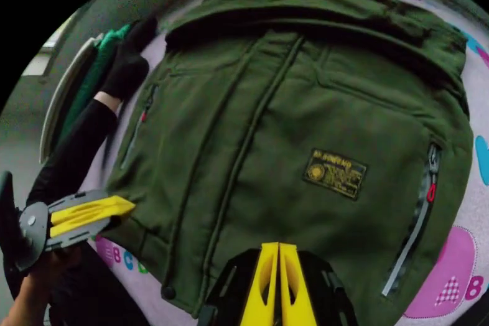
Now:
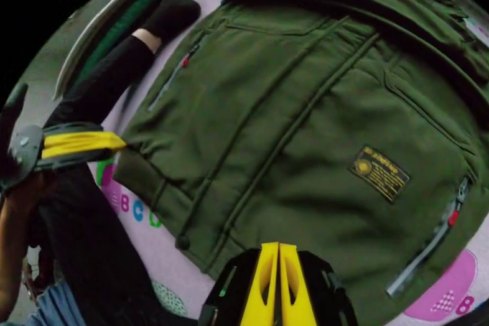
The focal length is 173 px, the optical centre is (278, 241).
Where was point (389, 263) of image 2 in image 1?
[374, 263]
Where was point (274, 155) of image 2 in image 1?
[230, 185]
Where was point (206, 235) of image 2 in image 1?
[187, 276]
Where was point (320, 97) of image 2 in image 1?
[259, 117]
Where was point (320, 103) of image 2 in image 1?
[260, 123]
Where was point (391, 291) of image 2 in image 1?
[385, 292]
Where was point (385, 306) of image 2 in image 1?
[384, 309]
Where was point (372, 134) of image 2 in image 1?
[318, 136]
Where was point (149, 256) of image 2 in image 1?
[147, 305]
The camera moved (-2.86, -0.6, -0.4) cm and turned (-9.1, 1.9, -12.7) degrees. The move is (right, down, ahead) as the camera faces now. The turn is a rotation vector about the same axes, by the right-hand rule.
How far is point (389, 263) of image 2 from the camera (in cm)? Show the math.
Same point in image 1: (374, 263)
Lens distortion: too large to triangulate
Depth by eye ≈ 13.3 cm
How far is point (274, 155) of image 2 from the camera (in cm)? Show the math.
Same point in image 1: (230, 185)
Lens distortion: too large to triangulate
Depth by eye ≈ 13.3 cm
